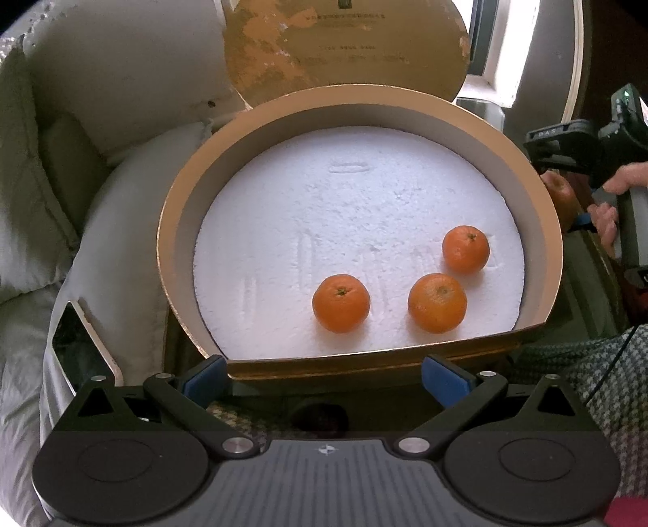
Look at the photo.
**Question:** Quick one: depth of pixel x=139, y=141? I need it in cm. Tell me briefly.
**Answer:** Looking through the camera, pixel x=139, y=141 is about 46.5 centimetres away.

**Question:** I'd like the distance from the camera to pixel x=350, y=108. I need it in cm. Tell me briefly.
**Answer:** The estimated depth of pixel x=350, y=108 from the camera is 33.1 centimetres.

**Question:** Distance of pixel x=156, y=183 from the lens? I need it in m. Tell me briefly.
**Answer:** In camera coordinates, pixel x=156, y=183 has a depth of 0.337 metres.

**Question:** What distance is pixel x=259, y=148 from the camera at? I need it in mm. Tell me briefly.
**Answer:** Pixel x=259, y=148 has a depth from the camera of 347 millimetres.

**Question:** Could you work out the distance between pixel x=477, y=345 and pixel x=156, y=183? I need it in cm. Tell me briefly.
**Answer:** The vector from pixel x=477, y=345 to pixel x=156, y=183 has a length of 40.2 centimetres.

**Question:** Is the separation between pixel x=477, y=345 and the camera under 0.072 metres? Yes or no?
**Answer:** no

